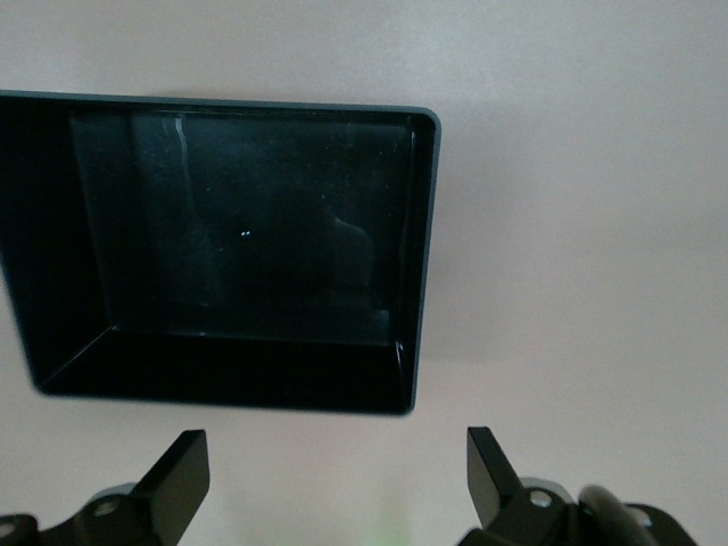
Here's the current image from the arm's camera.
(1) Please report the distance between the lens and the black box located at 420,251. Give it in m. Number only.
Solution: 0.336
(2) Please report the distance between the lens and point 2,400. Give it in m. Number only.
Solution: 0.509
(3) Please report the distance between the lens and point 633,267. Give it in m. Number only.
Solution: 0.416
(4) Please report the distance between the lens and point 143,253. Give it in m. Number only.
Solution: 0.435
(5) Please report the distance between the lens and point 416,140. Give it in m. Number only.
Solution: 0.379
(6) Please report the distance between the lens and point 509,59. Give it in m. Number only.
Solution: 0.357
